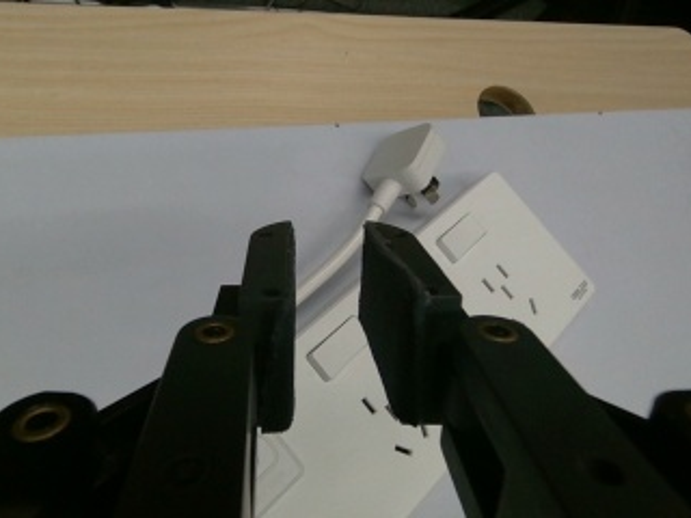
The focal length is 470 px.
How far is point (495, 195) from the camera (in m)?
0.250
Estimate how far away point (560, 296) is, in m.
0.241
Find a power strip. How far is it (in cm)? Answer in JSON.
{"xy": [355, 465], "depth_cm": 18.9}
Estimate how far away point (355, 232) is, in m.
0.228
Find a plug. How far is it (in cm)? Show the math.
Position in the image: (404, 158)
Edges: (363, 177), (439, 160)
Span in the image = sqrt((439 - 363)^2 + (177 - 160)^2) = 78 px
Real span: about 4.0 cm
Depth = focal length * real span / span in the image = 470 * 4.0 / 78 = 24.1 cm
